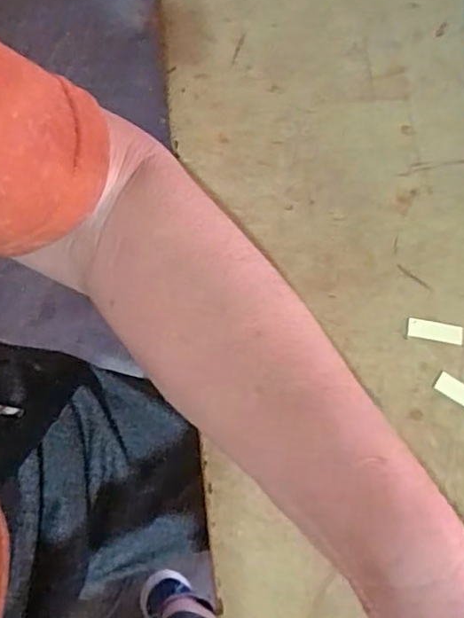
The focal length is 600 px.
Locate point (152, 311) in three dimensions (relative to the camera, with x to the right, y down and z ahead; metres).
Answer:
(-0.035, 0.001, 0.260)

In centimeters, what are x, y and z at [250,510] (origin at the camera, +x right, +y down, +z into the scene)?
(0.9, 9.4, 28.9)

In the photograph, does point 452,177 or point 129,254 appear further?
point 452,177

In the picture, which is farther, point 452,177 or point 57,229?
point 452,177

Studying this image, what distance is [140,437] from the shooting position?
0.495m

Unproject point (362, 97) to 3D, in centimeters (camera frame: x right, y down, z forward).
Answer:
(8.0, -12.9, 36.0)

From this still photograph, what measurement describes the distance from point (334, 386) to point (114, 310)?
0.112 m

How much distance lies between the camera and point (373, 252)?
1.080ft

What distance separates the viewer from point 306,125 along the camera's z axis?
35.3 cm

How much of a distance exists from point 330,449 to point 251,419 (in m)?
0.035

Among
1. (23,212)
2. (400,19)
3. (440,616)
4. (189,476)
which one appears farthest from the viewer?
(189,476)

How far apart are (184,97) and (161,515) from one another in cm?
33.4

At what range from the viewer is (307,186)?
34.1 centimetres

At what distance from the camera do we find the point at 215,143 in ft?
1.157

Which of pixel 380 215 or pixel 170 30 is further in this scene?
pixel 170 30

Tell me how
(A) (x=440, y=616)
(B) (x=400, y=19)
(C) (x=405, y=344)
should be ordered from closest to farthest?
(A) (x=440, y=616) < (C) (x=405, y=344) < (B) (x=400, y=19)

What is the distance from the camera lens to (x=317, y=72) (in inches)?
14.38

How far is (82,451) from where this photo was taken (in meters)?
0.462

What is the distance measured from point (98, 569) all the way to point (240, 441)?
12.10 inches

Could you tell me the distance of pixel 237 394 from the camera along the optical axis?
238 mm

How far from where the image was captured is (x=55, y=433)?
449 millimetres

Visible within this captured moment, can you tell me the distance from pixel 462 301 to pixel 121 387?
0.974ft

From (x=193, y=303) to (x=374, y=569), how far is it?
11.7cm
